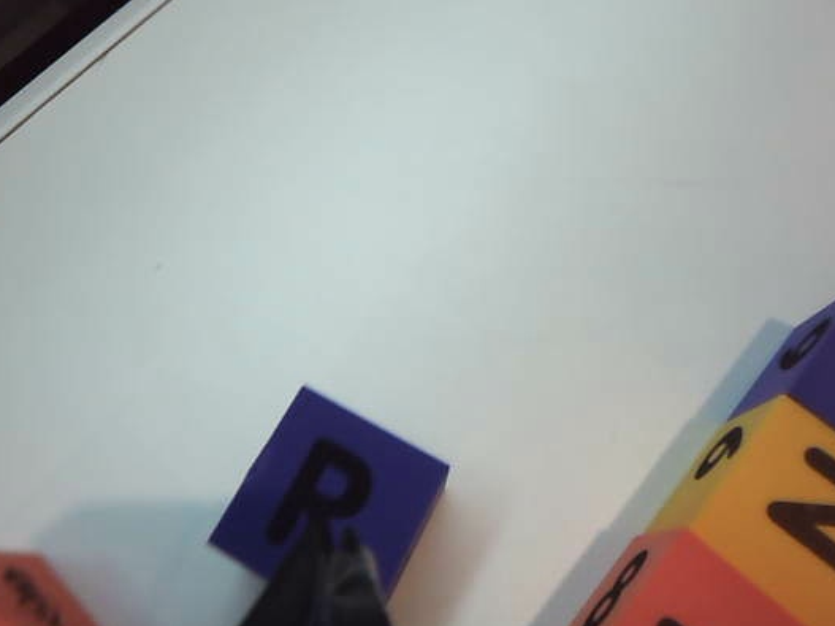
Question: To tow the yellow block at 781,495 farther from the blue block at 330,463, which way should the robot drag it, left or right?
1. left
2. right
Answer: 2.

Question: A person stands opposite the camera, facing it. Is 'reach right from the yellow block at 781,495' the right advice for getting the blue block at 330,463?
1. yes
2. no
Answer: 1.

